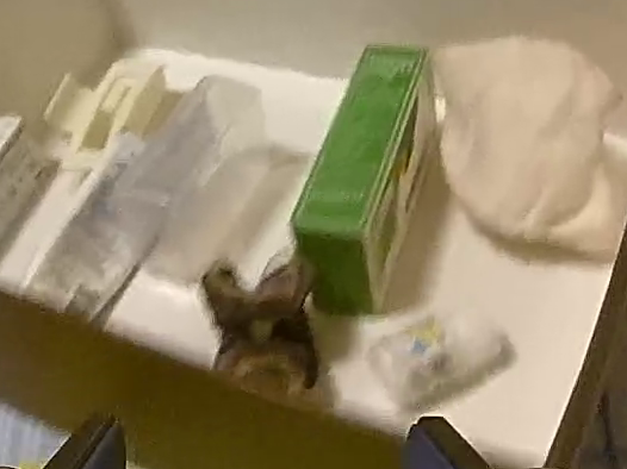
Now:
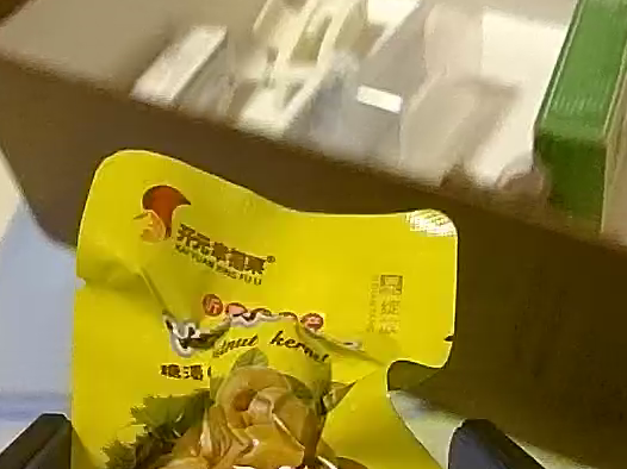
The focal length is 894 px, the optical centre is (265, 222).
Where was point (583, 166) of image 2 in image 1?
[341, 258]
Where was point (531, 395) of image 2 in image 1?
out of view
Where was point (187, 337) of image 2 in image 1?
out of view
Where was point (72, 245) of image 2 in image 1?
out of view
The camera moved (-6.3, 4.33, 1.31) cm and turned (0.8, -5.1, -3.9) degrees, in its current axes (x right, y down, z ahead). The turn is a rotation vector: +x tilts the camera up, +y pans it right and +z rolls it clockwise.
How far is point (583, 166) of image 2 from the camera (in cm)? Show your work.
In image 1: (341, 258)
Lens distortion: too large to triangulate
Estimated depth ≈ 33.2 cm
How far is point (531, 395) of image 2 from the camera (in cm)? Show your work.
In image 1: out of view, so can't triangulate
Estimated depth ≈ 27.6 cm
